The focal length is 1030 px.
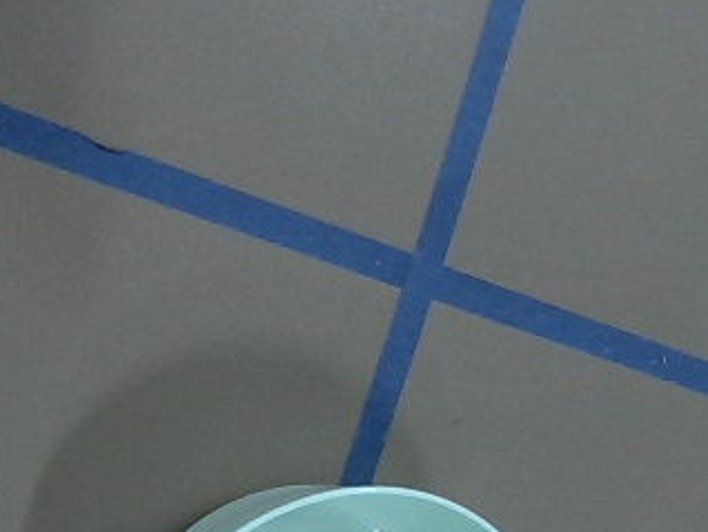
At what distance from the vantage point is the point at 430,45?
11.29 inches

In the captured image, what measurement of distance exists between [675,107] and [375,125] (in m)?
0.096

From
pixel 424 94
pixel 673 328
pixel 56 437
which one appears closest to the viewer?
pixel 56 437

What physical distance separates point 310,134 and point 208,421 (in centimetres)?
7.9

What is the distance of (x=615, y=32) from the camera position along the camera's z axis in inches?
12.22

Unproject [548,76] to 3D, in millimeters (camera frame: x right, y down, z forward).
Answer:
(53, -52, 302)

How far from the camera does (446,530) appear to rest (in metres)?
0.257

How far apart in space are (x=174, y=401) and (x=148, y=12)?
97 millimetres

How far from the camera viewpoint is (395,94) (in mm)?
283

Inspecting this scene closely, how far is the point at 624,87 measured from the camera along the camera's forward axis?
313 mm

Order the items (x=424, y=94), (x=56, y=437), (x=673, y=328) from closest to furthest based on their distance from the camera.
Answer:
(x=56, y=437)
(x=424, y=94)
(x=673, y=328)

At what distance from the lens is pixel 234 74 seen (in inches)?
10.42

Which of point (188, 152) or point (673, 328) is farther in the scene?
point (673, 328)

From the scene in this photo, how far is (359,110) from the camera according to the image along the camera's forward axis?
0.916ft

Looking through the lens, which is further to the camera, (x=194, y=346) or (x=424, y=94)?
(x=424, y=94)

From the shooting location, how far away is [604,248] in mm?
314

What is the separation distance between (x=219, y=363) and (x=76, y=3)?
3.74 inches

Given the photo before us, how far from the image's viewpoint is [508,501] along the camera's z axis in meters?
0.306

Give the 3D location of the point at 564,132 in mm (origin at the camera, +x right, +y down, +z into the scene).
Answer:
(58, -37, 306)

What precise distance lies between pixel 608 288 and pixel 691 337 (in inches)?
1.37

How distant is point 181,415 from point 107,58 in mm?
90

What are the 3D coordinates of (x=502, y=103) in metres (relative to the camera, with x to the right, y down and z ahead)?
(0.040, -0.044, 0.297)

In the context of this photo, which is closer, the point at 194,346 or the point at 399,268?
the point at 194,346
